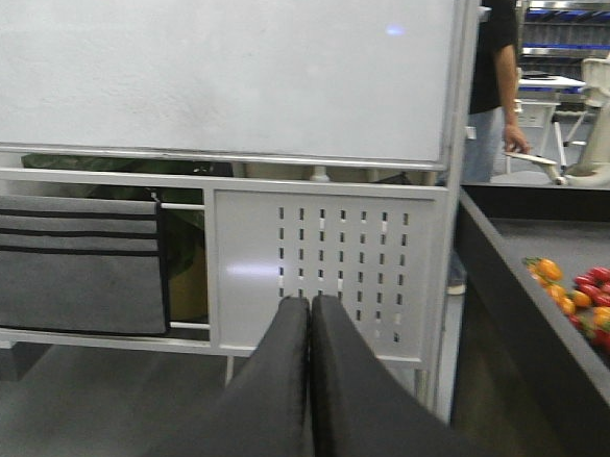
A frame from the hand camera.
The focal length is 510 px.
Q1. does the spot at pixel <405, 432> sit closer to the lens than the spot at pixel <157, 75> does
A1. yes

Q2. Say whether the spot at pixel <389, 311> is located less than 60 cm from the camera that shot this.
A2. no

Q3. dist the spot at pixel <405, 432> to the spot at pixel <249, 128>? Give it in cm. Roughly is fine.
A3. 89 cm

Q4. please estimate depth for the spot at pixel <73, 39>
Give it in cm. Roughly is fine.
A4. 90 cm

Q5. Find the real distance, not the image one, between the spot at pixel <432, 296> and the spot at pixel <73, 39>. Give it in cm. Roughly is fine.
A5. 81 cm

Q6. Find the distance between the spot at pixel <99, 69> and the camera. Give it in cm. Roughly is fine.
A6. 91 cm

